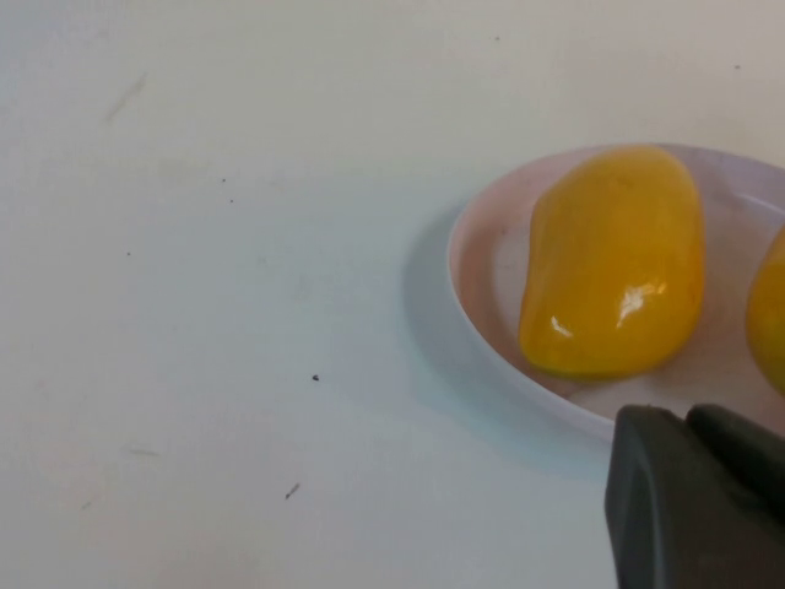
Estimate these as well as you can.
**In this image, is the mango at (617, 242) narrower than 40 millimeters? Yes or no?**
no

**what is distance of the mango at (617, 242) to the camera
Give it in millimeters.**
About 253 millimeters.

